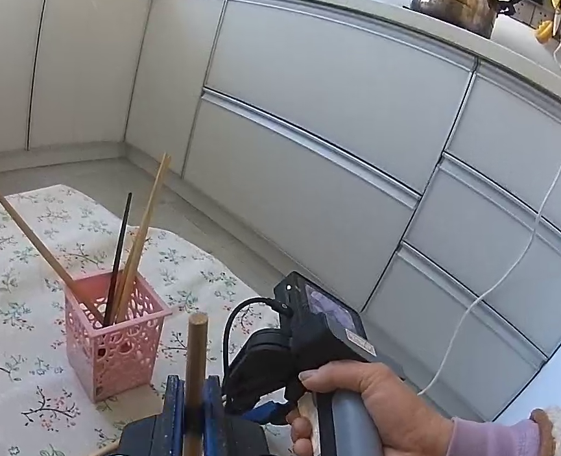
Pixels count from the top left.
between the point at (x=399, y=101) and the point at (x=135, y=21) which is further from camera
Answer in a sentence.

The point at (x=135, y=21) lies farther out.

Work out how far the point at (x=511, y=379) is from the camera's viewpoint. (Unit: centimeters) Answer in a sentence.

The camera is 72.7 centimetres from the point at (x=511, y=379).

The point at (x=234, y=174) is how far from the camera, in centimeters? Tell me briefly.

Estimated at 116.1 centimetres.

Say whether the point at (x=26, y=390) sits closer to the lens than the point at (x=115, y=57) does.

yes

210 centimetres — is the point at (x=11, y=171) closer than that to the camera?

yes

